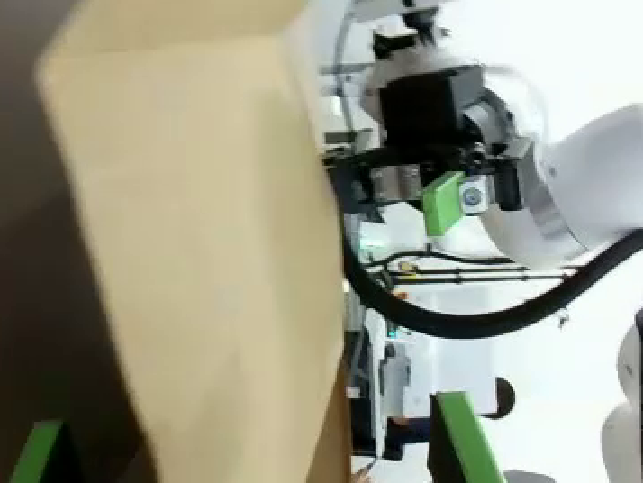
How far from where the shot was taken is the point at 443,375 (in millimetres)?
2537

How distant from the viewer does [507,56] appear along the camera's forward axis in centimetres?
345.9

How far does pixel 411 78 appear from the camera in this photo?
39.9 centimetres

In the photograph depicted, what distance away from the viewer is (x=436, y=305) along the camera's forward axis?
2.714 m

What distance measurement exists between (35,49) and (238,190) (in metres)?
0.096

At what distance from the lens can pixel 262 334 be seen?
201mm

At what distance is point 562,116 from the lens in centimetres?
351.7

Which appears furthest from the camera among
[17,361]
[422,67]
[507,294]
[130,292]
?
[507,294]

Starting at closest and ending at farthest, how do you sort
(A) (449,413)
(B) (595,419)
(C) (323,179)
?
1. (A) (449,413)
2. (C) (323,179)
3. (B) (595,419)

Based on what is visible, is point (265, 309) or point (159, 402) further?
point (265, 309)

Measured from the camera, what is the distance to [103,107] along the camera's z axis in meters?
0.111

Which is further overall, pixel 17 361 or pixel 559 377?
pixel 559 377

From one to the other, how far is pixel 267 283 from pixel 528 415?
13.968 feet

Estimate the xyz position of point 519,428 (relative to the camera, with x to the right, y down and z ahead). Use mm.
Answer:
(1304, 1198, 4008)

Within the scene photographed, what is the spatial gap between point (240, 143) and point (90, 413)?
0.436ft

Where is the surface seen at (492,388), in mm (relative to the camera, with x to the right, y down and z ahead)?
(678, 570, 2466)

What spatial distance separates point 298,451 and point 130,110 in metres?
0.152

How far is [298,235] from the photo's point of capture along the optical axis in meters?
0.271

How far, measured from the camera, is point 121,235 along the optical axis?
0.113 metres

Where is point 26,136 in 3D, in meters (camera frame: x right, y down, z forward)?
(-0.102, -0.037, 0.209)

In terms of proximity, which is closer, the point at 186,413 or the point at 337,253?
the point at 186,413

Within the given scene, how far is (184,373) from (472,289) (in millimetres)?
2722

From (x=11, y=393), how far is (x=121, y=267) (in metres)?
0.120
